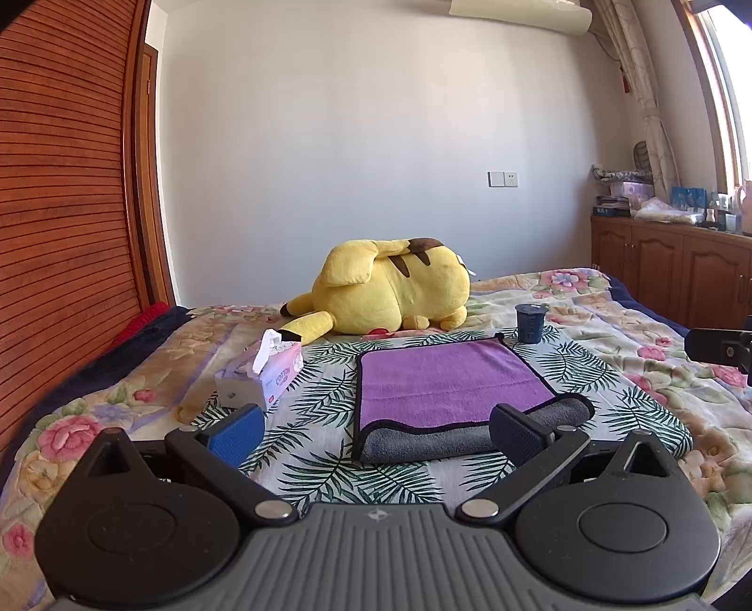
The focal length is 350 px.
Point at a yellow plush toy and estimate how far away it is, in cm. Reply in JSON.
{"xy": [369, 285], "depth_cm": 79.0}
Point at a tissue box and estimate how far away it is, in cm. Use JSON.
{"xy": [238, 389], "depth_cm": 47.6}
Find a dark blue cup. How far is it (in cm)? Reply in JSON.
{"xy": [531, 315], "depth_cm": 62.4}
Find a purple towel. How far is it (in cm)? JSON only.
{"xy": [424, 393], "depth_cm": 49.6}
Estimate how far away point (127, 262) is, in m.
0.77
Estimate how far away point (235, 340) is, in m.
0.80
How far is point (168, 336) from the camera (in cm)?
76.6
